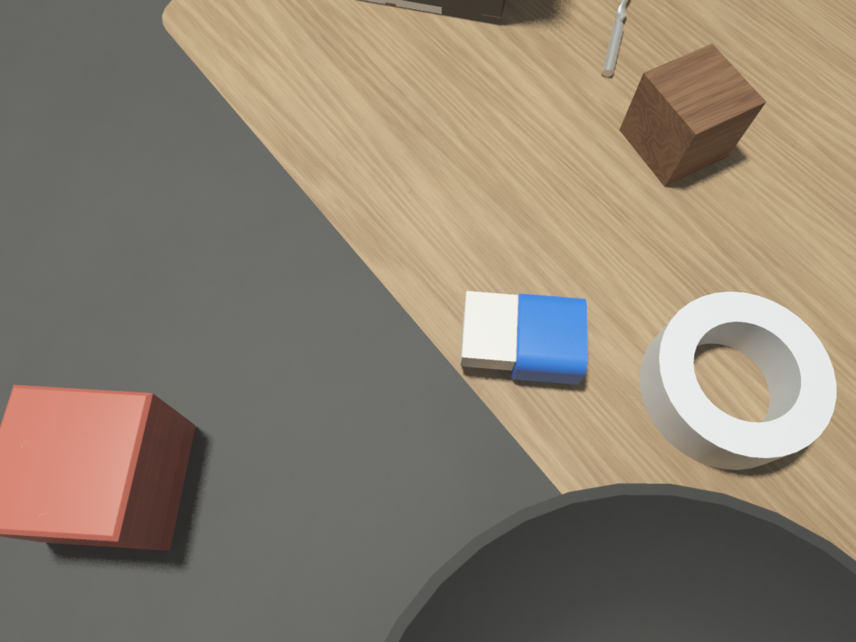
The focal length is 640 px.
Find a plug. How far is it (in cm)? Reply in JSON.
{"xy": [526, 336], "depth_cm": 19.9}
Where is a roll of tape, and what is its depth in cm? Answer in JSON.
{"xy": [778, 361], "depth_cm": 20.4}
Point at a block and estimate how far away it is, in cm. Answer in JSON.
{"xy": [91, 467], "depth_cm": 16.3}
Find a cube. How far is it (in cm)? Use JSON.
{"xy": [690, 113], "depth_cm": 21.8}
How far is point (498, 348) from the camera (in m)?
0.20
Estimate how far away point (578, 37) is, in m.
0.27
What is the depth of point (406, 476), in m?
0.20
